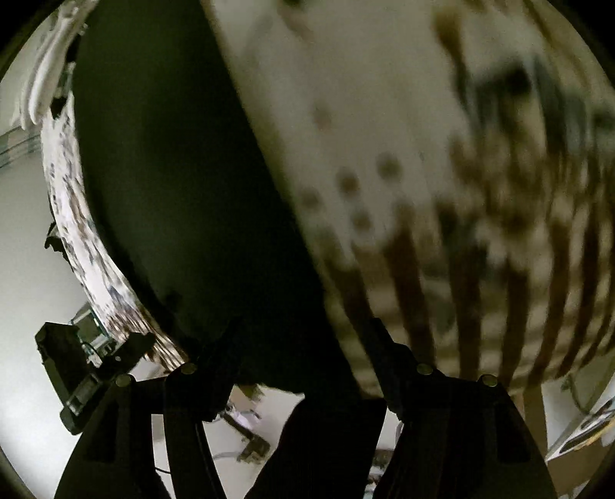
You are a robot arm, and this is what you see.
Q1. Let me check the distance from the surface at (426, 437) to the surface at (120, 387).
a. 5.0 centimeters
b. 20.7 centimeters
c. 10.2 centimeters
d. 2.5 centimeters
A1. c

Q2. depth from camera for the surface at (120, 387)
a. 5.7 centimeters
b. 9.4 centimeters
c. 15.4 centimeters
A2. a

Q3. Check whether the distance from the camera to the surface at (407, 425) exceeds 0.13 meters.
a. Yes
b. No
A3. b

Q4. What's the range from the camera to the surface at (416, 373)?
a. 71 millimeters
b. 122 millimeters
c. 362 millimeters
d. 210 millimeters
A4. a

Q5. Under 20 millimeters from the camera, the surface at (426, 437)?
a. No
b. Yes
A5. a

